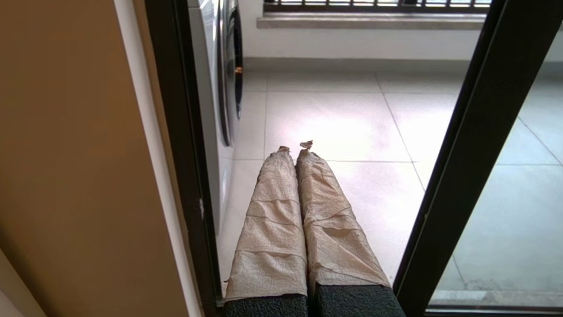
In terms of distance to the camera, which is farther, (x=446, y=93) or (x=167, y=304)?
(x=446, y=93)

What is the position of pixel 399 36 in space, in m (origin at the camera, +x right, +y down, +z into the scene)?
(0.669, -0.689, 2.280)

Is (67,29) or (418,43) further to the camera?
(418,43)

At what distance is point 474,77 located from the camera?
0.618 meters

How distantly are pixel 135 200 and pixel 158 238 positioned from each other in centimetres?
9.3

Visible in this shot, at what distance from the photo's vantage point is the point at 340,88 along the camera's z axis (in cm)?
212.3

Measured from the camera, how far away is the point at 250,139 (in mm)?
1793

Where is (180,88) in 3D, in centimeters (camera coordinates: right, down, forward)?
(-16.5, -11.3, 62.4)

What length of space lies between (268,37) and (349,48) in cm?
48.3

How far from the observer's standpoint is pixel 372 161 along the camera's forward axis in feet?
5.460

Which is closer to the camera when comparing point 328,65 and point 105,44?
point 105,44

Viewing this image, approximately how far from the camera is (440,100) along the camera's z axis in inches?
79.84

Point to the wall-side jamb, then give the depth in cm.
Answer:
(173, 143), 68.5 cm

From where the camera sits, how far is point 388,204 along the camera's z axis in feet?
4.802

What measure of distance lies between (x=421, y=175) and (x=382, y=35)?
3.395 feet

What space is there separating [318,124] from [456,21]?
1030 millimetres

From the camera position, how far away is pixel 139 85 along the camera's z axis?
0.544m

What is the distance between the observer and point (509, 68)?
0.592 meters
